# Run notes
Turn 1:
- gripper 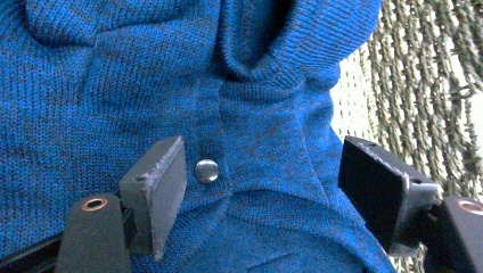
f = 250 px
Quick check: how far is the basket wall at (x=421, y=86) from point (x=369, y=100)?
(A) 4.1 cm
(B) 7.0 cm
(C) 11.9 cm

A

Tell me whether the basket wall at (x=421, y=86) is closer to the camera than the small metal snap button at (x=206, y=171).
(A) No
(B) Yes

A

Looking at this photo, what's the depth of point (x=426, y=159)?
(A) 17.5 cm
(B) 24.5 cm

A

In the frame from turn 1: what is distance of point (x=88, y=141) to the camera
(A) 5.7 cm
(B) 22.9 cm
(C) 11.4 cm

C

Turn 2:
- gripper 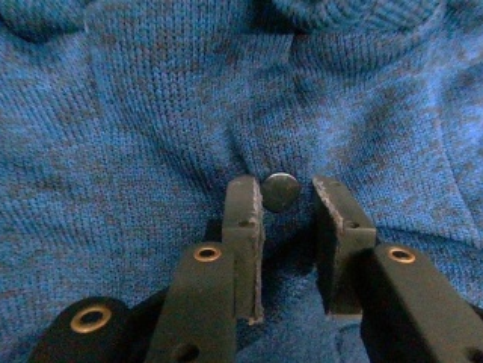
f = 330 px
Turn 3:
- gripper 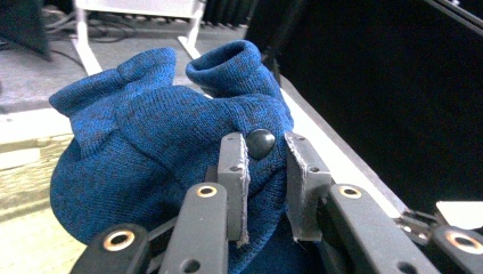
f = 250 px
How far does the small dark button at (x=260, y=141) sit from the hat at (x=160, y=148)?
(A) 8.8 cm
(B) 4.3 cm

B

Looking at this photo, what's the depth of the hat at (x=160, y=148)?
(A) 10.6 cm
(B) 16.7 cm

A

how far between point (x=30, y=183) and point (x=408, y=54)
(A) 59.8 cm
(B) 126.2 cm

B

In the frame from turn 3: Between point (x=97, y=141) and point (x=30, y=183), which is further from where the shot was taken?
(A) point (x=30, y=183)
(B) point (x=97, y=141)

A

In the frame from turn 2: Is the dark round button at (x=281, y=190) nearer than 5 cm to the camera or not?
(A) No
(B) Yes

A

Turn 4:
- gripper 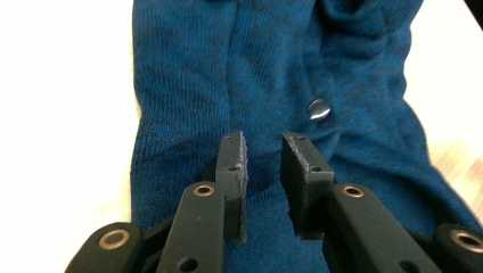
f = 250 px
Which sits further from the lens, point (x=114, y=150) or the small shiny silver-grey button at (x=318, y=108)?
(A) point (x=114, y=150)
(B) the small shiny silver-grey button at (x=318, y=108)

B

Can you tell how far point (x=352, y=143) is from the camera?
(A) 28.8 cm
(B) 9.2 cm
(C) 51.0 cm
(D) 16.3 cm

D

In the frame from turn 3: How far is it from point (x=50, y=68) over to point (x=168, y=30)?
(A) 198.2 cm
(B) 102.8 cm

B

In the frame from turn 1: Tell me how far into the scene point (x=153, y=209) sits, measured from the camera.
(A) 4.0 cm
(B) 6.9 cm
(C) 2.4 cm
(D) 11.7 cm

B

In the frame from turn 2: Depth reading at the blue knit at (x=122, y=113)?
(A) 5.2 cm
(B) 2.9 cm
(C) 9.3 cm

C

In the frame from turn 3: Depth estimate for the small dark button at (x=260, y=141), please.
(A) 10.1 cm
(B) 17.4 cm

A

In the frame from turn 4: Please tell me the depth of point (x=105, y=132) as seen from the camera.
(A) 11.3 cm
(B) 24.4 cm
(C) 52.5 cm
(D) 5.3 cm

A

